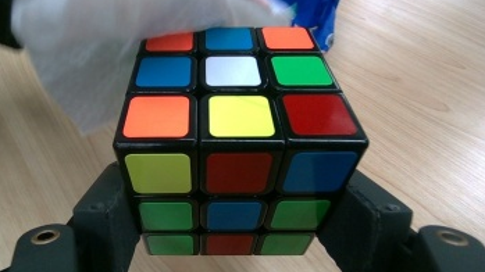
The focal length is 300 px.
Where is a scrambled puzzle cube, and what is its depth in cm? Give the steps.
Location: (241, 142)
Edges: (114, 140), (367, 140)
Size in the image = 367 − 114 = 253 px
Physical size ≈ 5.5 cm
Distance from the camera = focal length × physical size / size in the image = 300 × 5.5 / 253 = 6.5 cm
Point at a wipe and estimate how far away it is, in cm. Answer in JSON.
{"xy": [78, 31], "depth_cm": 8.5}
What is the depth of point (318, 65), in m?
0.082
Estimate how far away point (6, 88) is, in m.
0.230
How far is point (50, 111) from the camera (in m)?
0.217
